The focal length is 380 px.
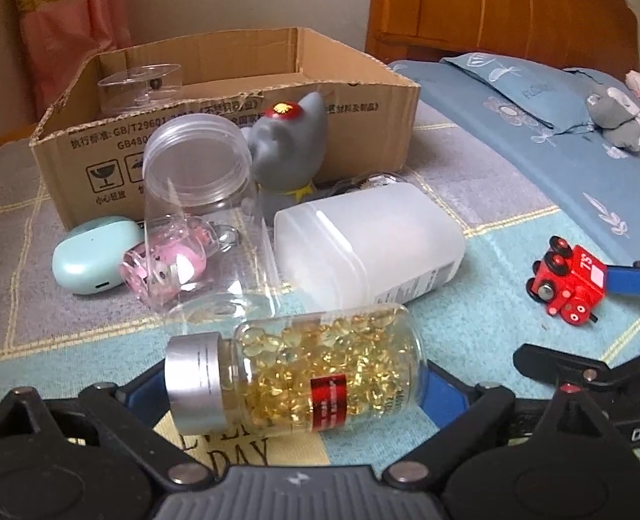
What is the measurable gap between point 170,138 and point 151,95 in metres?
0.204

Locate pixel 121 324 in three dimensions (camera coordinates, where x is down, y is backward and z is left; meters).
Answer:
(0.032, -0.169, 0.100)

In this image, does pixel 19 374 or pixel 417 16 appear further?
pixel 417 16

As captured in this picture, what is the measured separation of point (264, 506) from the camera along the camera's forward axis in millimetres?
48

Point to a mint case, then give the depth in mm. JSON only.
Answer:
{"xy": [93, 253], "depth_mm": 174}

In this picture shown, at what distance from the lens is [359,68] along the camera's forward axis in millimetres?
295

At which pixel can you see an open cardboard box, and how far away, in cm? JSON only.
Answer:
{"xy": [222, 102], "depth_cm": 18.8}

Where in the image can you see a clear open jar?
[202, 198]

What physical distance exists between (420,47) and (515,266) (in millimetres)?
958

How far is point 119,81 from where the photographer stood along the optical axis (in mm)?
267

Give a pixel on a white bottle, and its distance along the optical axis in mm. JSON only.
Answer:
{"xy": [368, 243], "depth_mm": 165}

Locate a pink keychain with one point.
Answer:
(172, 263)

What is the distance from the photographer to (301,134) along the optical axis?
0.174 metres

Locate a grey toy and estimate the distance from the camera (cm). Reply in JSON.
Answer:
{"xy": [290, 142], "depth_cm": 17.2}

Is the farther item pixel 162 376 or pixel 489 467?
pixel 162 376

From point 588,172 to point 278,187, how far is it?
28.90 inches

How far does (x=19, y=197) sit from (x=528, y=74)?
110.3cm

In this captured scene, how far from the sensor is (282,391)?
11.1 cm

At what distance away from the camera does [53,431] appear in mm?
61

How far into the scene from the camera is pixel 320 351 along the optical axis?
117mm

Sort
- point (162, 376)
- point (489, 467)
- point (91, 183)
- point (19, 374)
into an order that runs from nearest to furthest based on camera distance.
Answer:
point (489, 467) < point (162, 376) < point (19, 374) < point (91, 183)

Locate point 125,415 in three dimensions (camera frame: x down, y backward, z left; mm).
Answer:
(36, -73, 45)

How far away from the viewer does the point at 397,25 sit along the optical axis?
0.877 meters
